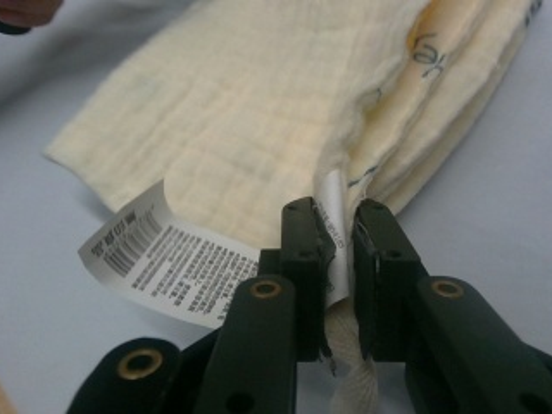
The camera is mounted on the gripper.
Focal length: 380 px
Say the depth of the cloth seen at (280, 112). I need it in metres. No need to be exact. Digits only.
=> 0.17
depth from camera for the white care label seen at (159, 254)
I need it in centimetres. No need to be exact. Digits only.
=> 13
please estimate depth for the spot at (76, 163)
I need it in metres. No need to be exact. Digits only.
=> 0.19
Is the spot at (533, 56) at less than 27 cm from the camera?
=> yep
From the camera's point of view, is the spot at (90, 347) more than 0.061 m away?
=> yep
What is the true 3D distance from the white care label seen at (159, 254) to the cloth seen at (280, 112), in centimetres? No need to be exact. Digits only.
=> 8
